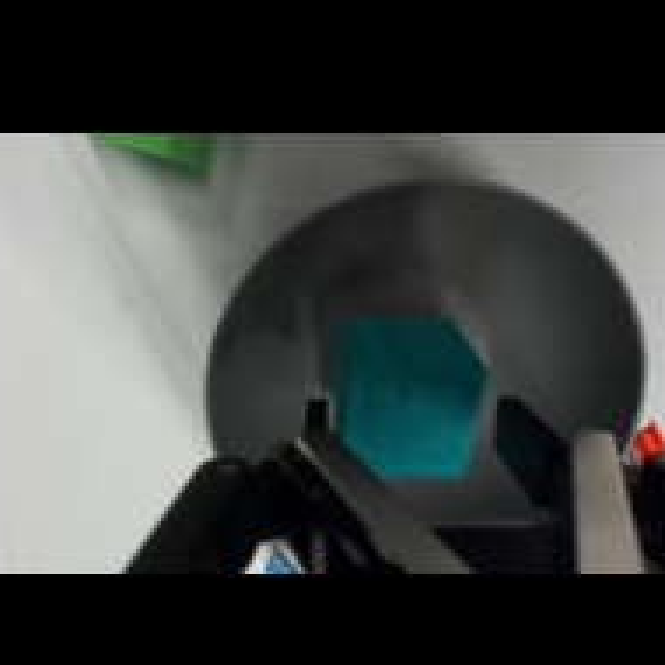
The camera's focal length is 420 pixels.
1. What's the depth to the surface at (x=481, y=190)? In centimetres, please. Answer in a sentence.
The surface at (x=481, y=190) is at a depth of 15.1 cm.
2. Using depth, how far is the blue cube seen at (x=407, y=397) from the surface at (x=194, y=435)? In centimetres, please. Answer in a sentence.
The vector from the blue cube seen at (x=407, y=397) to the surface at (x=194, y=435) has a length of 14.1 cm.
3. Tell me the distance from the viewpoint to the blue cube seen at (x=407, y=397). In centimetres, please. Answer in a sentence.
In this image, the depth of the blue cube seen at (x=407, y=397) is roughly 14.8 cm.
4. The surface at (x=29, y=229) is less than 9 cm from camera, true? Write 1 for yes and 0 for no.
0
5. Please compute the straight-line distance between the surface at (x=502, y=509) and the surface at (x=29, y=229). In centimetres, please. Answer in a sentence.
The distance from the surface at (x=502, y=509) to the surface at (x=29, y=229) is 26.9 cm.
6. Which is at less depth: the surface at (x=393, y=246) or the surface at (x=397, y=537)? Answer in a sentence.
Of the surface at (x=393, y=246) and the surface at (x=397, y=537), the shallower in depth is the surface at (x=397, y=537).
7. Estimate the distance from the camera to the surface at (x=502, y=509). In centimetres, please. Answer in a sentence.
The surface at (x=502, y=509) sits 20.3 cm from the camera.
